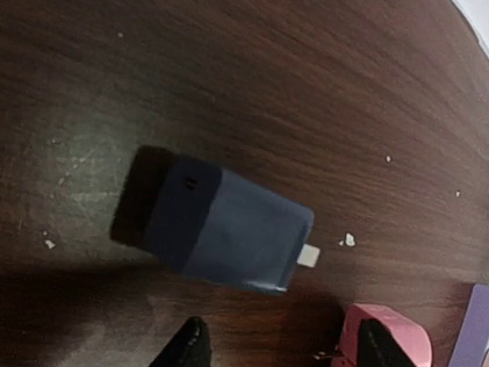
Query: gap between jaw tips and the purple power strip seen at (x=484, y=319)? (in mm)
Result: 296
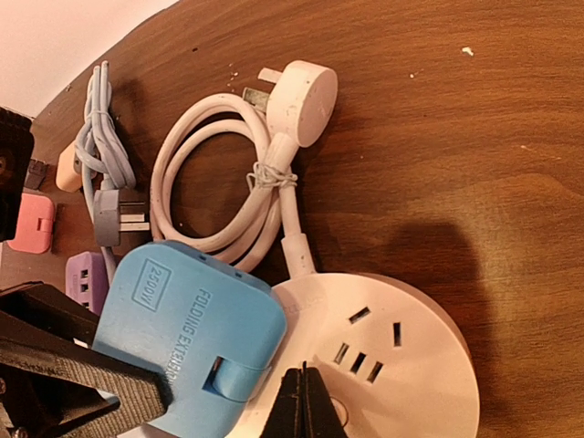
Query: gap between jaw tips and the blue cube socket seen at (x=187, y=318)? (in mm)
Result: 43
